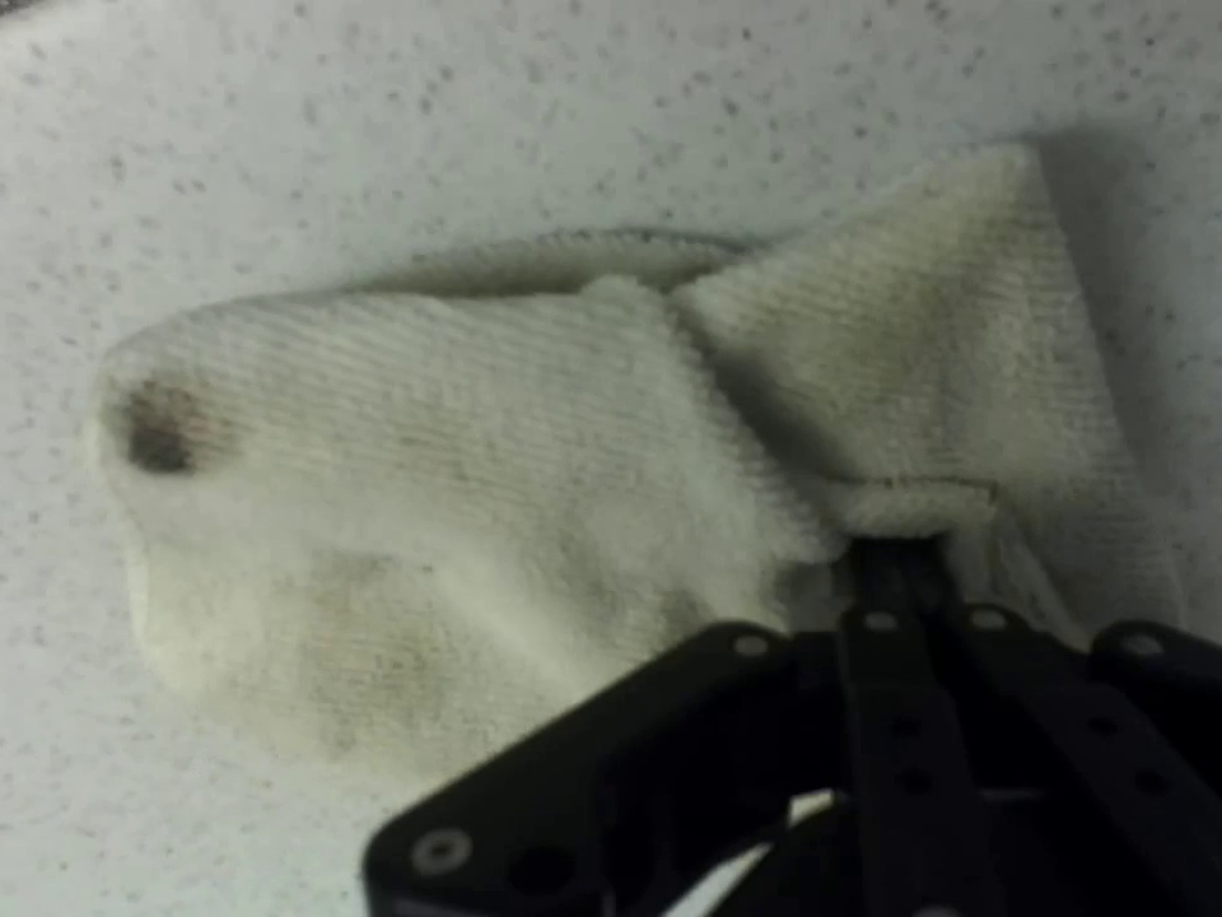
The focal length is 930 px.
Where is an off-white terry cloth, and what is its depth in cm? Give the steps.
Pixel: (462, 485)
Opposite edges: (130, 583), (1101, 375)
Span in pixels = √((1101 - 130)² + (583 - 375)²) = 993 px
Physical span ≈ 17.9 cm
Depth = focal length · physical span / span in pixels = 930 · 17.9 / 993 = 16.8 cm
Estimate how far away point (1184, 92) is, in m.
0.138
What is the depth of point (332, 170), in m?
0.153
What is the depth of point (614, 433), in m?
0.151
